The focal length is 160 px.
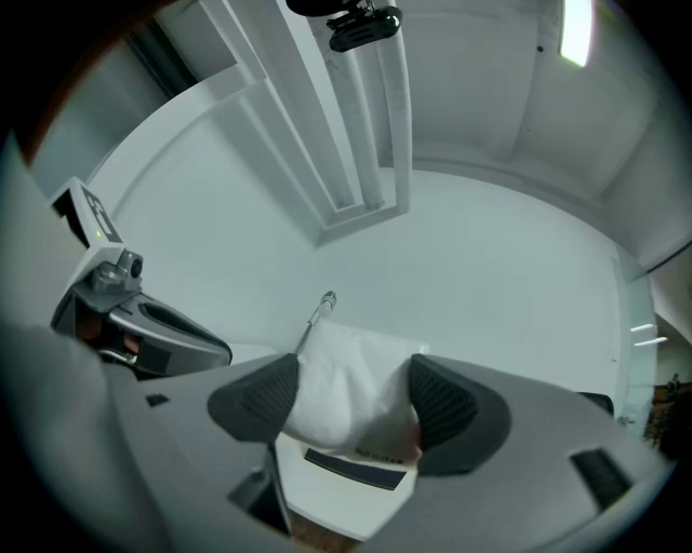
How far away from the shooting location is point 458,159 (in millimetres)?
1297

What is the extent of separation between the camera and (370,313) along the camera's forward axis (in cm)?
82.3

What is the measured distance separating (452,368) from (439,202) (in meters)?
1.212

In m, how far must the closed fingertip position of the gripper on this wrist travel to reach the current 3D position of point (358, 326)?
0.740

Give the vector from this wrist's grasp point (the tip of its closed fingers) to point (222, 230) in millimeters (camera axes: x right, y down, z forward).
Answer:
(-497, -228, 438)

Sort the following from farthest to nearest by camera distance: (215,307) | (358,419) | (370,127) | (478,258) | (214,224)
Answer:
(478,258)
(370,127)
(215,307)
(214,224)
(358,419)

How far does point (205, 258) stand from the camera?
0.511m

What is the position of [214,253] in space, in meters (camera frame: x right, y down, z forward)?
(-0.530, -0.084, 0.539)

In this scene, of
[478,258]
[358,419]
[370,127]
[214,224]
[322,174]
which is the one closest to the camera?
[358,419]

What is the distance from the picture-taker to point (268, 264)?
795 mm

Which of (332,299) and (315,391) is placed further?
(332,299)

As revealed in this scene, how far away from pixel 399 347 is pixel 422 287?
780 millimetres

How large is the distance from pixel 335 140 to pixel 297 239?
61.5cm

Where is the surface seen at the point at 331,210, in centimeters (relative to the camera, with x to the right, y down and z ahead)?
(-13.0, -48.6, 117.9)

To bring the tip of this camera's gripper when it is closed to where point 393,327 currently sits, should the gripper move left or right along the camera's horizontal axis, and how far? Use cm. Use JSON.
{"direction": "right", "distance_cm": 22.3}

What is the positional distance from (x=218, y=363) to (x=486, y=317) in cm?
94.8

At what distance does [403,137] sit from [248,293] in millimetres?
1041

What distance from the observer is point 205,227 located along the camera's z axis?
483 millimetres

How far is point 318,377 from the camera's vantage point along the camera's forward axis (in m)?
0.093

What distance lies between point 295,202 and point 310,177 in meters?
0.204

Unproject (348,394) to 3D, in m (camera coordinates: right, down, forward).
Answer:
(0.000, 0.072, 0.085)

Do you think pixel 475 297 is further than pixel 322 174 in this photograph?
No

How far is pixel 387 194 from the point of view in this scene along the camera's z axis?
1.141 metres

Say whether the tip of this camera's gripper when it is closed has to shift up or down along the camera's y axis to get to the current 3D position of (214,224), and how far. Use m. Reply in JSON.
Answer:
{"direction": "up", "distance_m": 0.247}

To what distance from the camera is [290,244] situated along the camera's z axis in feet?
2.960

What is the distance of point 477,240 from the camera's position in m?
0.802
